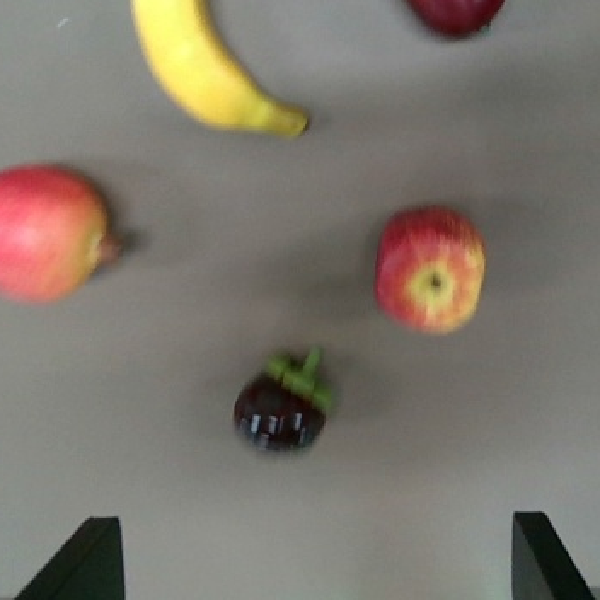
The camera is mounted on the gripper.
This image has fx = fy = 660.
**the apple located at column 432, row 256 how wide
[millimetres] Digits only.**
61

